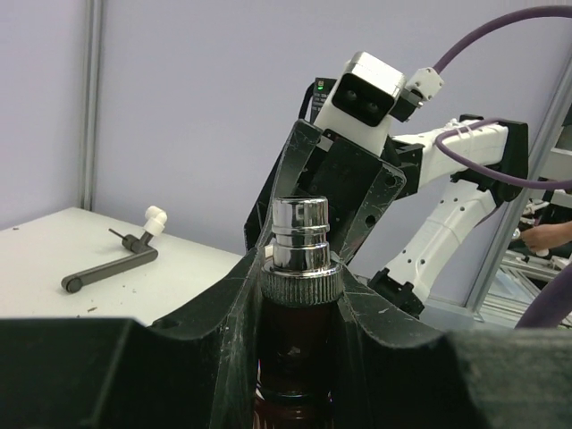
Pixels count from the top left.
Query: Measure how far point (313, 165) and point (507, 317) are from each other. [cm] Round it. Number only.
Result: 81
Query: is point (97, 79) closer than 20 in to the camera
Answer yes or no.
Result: No
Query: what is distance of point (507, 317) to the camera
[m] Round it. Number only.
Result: 0.84
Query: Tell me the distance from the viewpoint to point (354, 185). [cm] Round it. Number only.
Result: 27
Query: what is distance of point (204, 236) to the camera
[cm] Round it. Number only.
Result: 91
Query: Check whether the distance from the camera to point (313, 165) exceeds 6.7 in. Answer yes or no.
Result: Yes
